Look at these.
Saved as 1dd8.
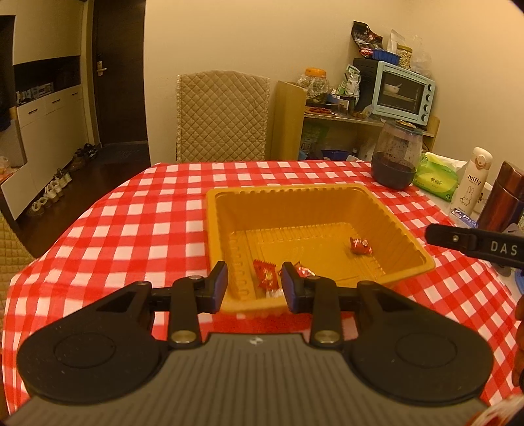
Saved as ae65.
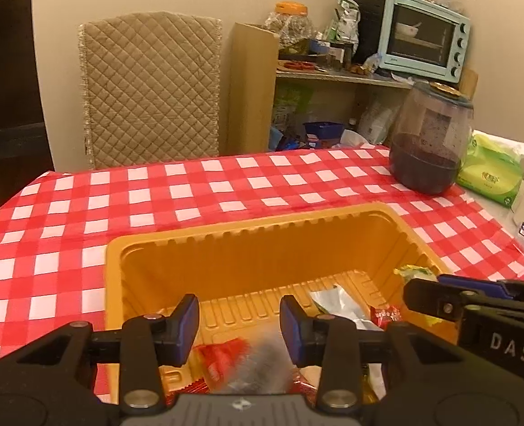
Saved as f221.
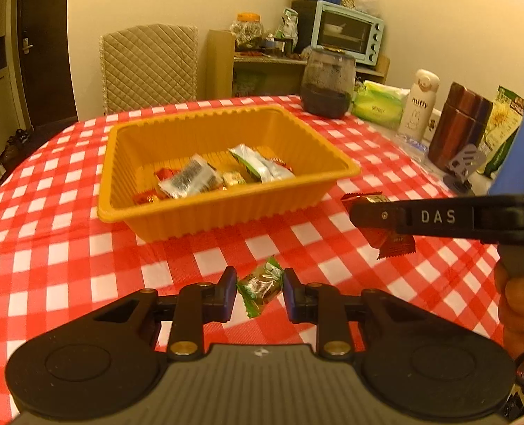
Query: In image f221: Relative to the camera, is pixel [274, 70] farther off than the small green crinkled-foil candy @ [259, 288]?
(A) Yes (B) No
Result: (A)
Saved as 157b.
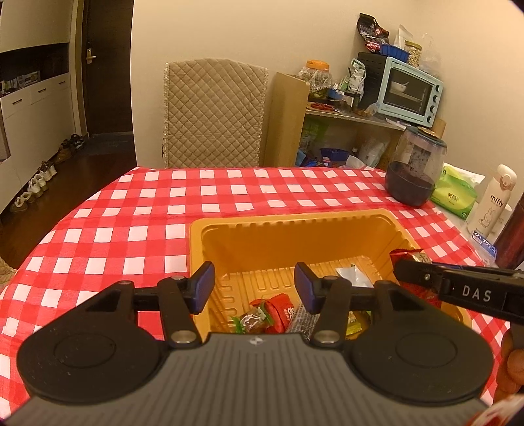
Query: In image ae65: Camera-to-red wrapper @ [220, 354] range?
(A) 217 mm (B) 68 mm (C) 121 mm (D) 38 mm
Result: (A)
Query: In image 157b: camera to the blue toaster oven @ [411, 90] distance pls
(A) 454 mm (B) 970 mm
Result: (B)
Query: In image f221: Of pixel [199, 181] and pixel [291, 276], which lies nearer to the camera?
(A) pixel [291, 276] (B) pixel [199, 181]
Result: (A)
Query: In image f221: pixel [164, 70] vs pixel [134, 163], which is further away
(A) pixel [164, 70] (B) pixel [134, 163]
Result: (A)
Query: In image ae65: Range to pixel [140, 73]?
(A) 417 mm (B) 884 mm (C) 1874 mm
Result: (B)
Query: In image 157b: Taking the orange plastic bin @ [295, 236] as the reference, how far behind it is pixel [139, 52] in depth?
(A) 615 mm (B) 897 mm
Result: (A)
